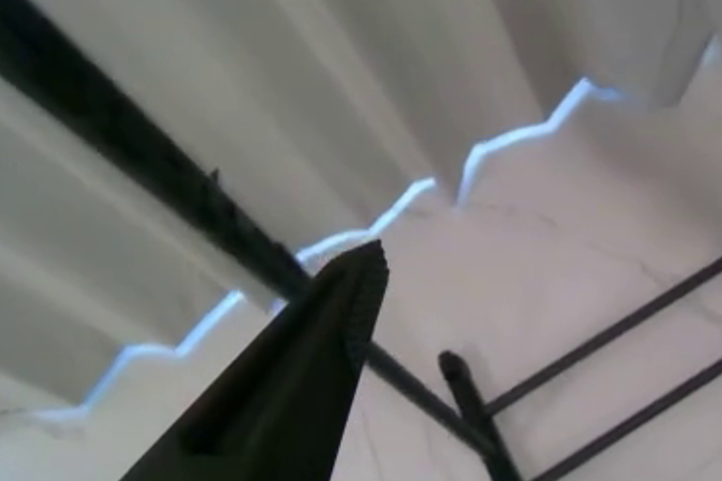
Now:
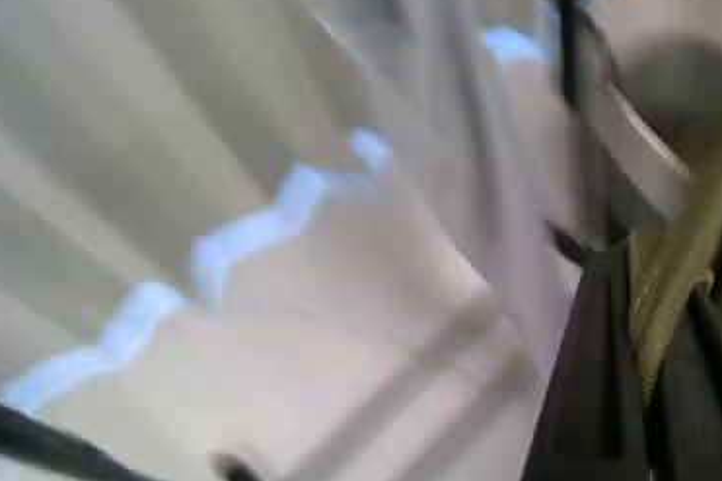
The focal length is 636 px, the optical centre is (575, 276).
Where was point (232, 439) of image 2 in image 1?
[461, 339]
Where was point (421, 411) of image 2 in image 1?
[654, 345]
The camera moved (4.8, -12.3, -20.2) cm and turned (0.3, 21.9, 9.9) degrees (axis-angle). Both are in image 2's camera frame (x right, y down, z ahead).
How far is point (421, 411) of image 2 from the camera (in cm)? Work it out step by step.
Same point in image 1: (654, 345)
Lens distortion: small
Corrected for the turn = (654, 345) rotated by (-0.3, -21.9, -9.9) degrees = (419, 357)
Shift in y = 357 - 411 = -54 px
Pixels from centre = 357 - 276 = 81 px
Depth = (focal length · move down - pixels from centre · move ahead) / shift = (636 · (-12.3) - 81 · (-20.2)) / (-54) = (-7822.8 - (-1636.2)) / (-54) = -6186.6 / (-54) = 114.6 cm
